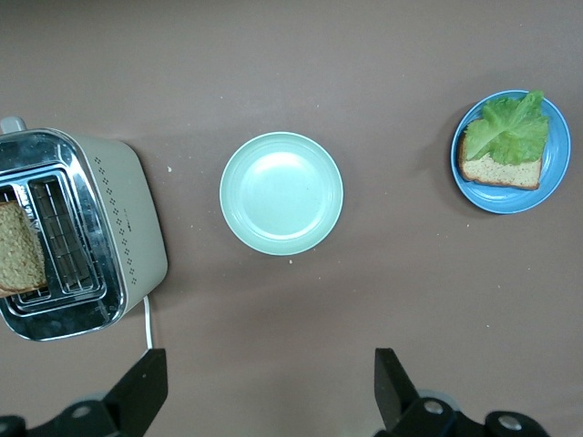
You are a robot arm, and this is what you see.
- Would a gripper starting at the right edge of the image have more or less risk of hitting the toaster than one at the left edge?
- Less
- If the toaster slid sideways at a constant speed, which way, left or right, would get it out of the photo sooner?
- Left
